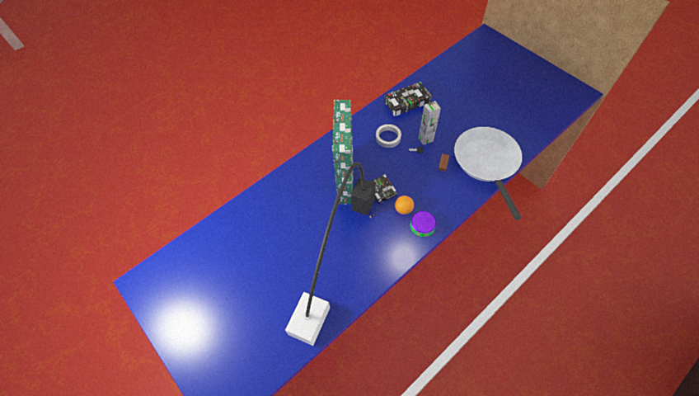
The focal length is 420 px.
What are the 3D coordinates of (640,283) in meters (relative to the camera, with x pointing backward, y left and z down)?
(-2.064, -1.412, 0.415)

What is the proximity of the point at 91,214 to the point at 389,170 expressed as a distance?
177.1cm

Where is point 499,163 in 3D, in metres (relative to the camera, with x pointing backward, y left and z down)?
(-1.566, -0.554, -0.126)

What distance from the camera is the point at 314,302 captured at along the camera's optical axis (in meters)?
1.263

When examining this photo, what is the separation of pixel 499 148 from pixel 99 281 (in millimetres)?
2008

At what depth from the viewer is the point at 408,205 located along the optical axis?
1430 millimetres

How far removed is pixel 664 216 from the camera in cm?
224.5

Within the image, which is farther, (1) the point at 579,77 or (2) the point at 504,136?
(1) the point at 579,77

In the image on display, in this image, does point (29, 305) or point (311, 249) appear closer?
point (311, 249)

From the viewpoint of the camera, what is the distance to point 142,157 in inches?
100.42

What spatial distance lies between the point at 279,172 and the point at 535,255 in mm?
1387

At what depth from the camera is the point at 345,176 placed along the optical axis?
1193 mm

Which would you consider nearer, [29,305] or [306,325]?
[306,325]

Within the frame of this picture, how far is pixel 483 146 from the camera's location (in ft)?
5.277

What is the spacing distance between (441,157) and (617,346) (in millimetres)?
1246

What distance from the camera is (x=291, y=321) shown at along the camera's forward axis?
4.056ft

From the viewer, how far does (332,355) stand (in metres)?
1.935

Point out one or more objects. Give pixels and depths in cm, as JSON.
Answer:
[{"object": "box", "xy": [407, 98], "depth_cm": 169.6}, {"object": "pan", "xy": [490, 158], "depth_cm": 157.8}]
